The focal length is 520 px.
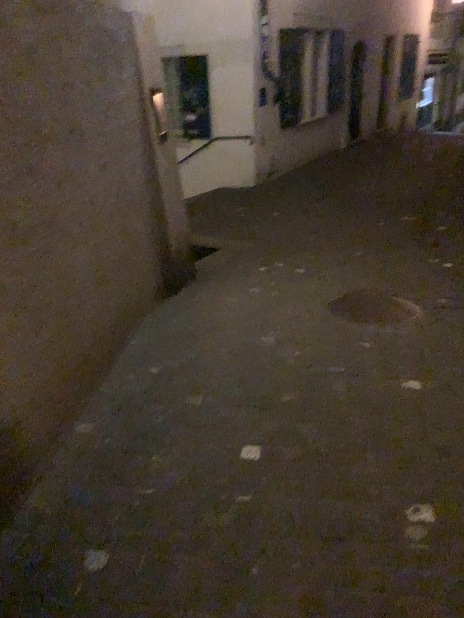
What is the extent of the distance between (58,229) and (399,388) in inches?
78.9

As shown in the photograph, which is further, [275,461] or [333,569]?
[275,461]

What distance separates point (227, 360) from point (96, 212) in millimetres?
1193

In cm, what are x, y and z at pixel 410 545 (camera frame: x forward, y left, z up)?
(181, -63, -85)

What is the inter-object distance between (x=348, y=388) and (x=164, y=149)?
108 inches

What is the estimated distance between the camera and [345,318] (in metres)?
3.96

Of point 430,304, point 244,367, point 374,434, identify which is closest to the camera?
point 374,434

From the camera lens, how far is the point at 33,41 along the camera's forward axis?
2.14 m

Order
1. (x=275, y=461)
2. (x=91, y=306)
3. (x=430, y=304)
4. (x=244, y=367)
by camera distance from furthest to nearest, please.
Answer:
1. (x=430, y=304)
2. (x=244, y=367)
3. (x=91, y=306)
4. (x=275, y=461)

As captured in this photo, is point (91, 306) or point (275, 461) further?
point (91, 306)

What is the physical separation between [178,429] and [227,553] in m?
0.81

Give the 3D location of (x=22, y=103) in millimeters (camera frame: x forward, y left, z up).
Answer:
(2053, 833, 791)

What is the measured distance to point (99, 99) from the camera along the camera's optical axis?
3.03 meters

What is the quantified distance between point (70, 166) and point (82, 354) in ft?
3.16

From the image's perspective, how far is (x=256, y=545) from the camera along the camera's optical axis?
5.90ft

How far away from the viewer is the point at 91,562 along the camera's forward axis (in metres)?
1.72

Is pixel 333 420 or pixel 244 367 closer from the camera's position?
pixel 333 420

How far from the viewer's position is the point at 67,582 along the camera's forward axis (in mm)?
1642

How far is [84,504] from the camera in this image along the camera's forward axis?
2.00 m

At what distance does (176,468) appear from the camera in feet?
7.26

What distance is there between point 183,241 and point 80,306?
88.9 inches

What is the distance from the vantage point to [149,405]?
272cm

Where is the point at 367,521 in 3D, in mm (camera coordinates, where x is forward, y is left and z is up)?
(1922, -508, -818)
